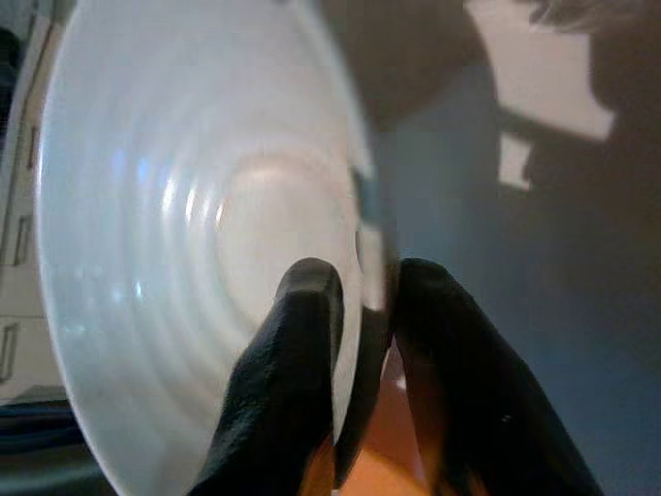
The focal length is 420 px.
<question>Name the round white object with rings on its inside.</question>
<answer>a bowl</answer>
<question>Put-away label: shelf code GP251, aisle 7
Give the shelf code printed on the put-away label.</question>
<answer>GP251</answer>
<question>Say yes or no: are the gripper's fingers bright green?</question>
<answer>No, they're black.</answer>
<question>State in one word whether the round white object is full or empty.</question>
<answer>empty</answer>
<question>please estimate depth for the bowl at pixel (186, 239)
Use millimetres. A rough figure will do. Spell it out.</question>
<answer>one hundred seventy-four millimetres</answer>
